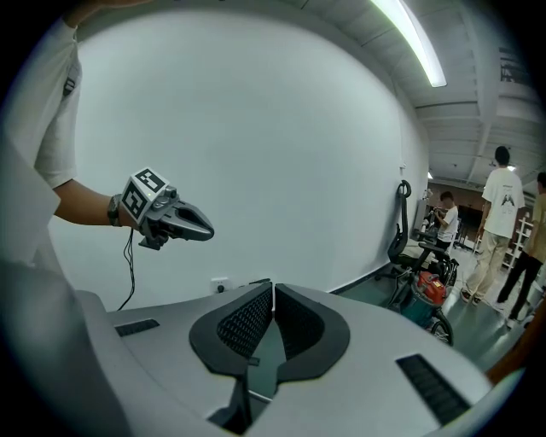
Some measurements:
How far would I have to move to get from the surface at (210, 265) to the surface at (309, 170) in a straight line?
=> around 71.7 centimeters
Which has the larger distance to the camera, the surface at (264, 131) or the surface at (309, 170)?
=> the surface at (309, 170)
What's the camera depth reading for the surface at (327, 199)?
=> around 74.6 centimeters
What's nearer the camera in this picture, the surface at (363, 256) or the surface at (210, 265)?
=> the surface at (210, 265)
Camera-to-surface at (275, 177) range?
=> around 60.2 centimeters
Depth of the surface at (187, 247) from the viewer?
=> around 53.5 centimeters
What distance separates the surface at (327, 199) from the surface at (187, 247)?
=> around 80.3 centimeters
